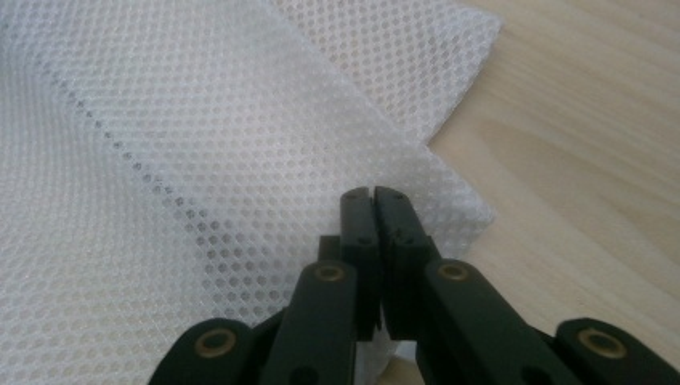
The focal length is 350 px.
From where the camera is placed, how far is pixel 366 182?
0.11 metres

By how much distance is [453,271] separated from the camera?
0.07 metres

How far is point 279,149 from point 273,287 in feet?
0.14

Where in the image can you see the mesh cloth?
(201, 145)

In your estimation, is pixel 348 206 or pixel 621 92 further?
pixel 621 92

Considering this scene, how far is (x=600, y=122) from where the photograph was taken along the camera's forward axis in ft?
0.42

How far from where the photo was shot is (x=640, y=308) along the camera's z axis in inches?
4.38

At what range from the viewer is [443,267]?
70mm

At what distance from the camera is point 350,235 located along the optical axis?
7.9 centimetres

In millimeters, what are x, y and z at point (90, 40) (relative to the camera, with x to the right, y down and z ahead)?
(-100, -61, 139)

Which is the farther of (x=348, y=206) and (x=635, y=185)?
(x=635, y=185)

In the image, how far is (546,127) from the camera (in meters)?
0.13

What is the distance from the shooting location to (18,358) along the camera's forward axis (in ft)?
0.31

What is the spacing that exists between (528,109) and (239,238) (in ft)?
0.37

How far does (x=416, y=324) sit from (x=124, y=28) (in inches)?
6.04

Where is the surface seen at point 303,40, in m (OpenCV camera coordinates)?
(-0.012, -0.050, 0.116)

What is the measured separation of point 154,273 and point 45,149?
7.2cm

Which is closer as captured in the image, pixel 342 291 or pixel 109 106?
pixel 342 291
